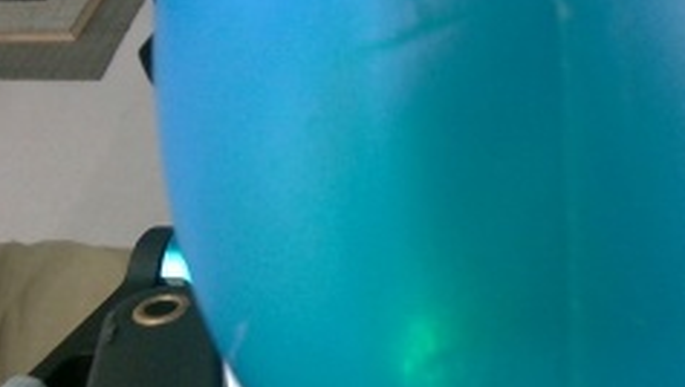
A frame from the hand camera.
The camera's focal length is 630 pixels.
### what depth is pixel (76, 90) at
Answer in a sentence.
The distance from the camera to pixel (76, 90) is 110.4 centimeters.

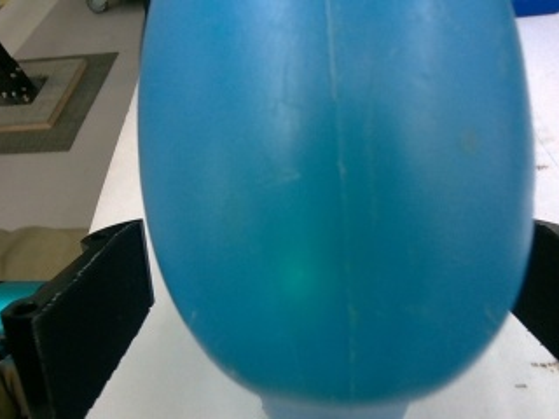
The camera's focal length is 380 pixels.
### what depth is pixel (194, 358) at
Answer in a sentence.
The distance from the camera to pixel (194, 358) is 18.7 centimeters.

